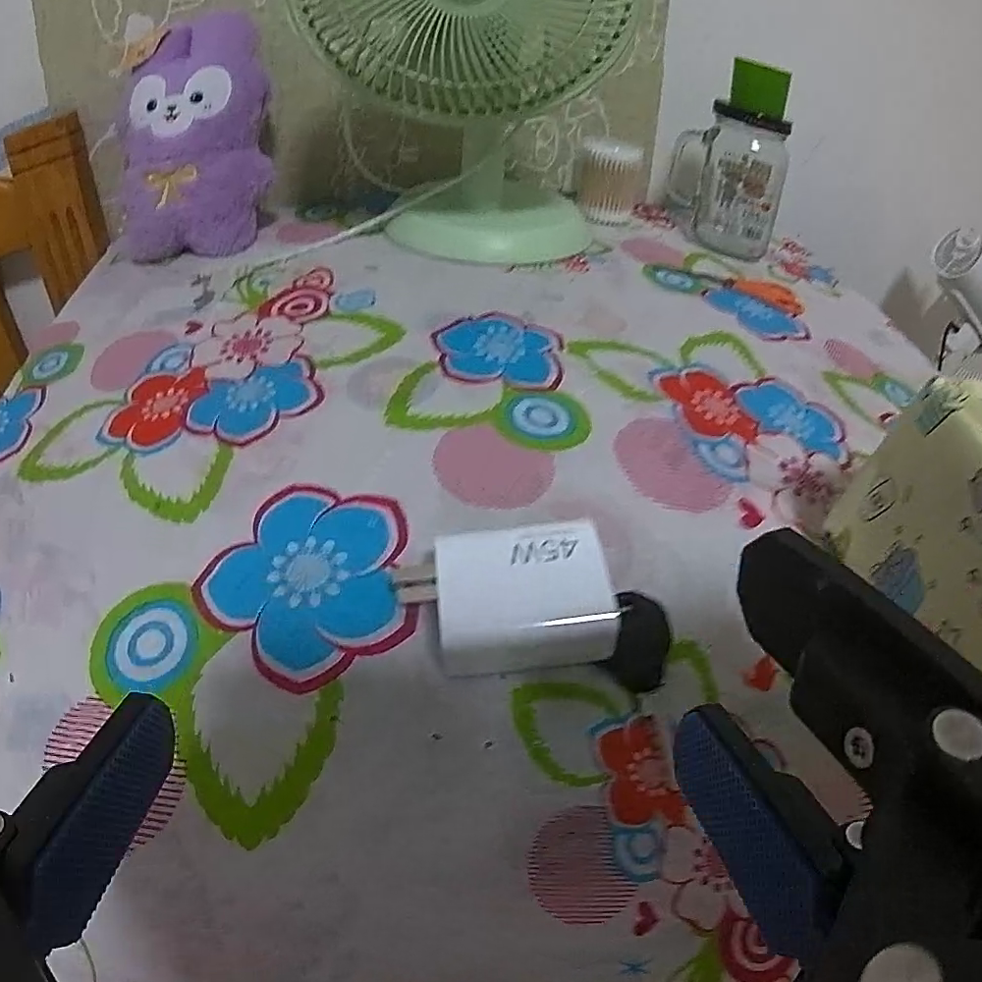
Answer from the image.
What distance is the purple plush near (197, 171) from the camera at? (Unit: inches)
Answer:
15.1 in
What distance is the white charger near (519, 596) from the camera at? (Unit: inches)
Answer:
7.3 in
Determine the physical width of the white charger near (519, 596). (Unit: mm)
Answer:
56 mm
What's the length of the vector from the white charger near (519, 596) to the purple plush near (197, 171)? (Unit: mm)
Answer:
408 mm
